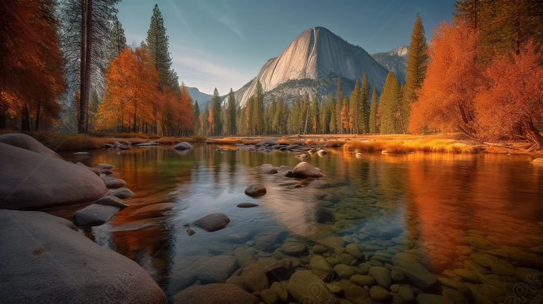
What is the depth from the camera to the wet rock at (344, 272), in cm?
269.1
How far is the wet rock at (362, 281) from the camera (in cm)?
251.4
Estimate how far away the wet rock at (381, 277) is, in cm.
257.8
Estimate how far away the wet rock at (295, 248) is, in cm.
324.6
